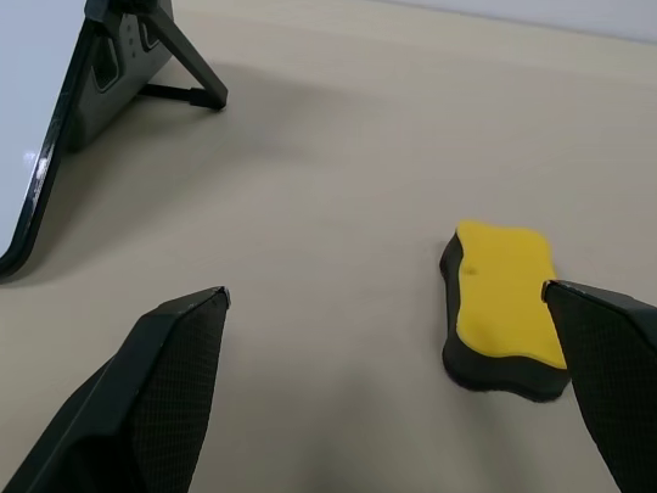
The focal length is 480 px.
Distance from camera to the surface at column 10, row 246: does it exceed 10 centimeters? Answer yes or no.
Yes

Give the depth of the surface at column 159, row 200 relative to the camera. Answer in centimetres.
20.3 centimeters

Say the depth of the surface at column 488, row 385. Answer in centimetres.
14.8 centimeters

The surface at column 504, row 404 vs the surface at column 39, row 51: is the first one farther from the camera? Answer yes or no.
No

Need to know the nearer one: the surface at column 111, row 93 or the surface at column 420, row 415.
The surface at column 420, row 415

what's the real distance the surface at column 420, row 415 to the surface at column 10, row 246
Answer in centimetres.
14.6 centimeters

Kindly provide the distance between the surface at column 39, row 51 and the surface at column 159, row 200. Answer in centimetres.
6.9 centimeters

